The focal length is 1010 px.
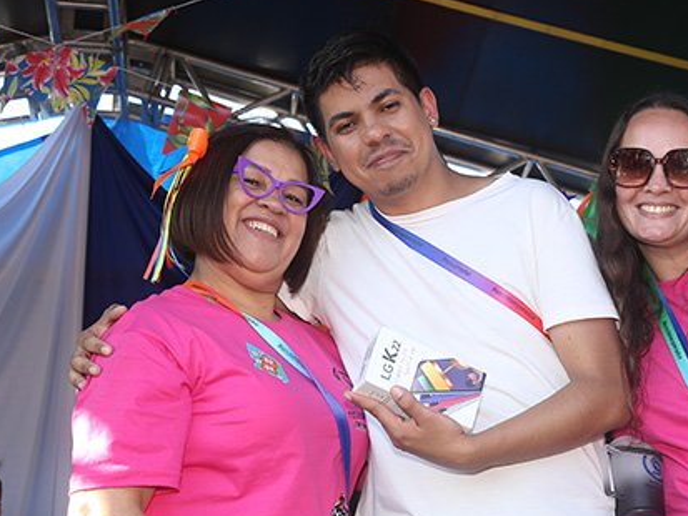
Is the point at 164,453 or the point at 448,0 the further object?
the point at 448,0

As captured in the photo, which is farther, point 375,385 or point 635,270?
point 635,270

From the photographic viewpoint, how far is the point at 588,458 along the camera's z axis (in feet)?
6.45

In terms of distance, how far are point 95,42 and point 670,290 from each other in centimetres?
515

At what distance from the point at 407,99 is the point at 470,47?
3.47 meters

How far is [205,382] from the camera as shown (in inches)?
73.0

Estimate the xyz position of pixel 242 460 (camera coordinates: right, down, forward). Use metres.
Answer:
(-0.18, 0.36, 1.82)

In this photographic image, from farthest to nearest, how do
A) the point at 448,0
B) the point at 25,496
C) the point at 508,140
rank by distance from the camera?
the point at 508,140, the point at 448,0, the point at 25,496

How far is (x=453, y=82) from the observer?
20.1 ft

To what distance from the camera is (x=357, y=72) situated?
7.70ft

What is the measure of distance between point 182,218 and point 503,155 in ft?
16.6

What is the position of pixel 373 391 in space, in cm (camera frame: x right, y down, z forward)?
(5, 22, 168)

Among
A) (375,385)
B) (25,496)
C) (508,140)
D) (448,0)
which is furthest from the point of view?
(508,140)

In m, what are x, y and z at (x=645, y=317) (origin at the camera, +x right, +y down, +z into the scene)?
(0.67, 0.13, 2.20)

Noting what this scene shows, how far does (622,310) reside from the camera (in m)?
2.21

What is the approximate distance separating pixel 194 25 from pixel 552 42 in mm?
2327

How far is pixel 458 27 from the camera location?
5513 millimetres

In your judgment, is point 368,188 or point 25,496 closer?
point 368,188

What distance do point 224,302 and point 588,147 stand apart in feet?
16.0

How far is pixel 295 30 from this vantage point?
241 inches

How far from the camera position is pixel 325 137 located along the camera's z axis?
2.37 m

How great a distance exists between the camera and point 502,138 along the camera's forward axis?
6754 millimetres

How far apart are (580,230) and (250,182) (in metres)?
0.72
